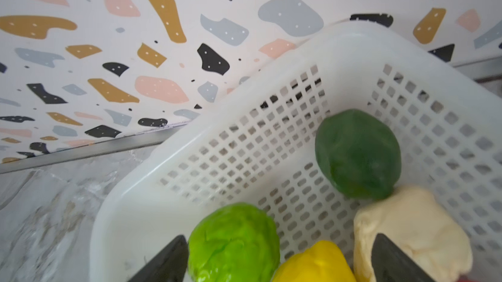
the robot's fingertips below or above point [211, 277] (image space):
above
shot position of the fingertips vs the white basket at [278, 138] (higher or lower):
lower
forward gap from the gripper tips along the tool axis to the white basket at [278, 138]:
11.4 centimeters
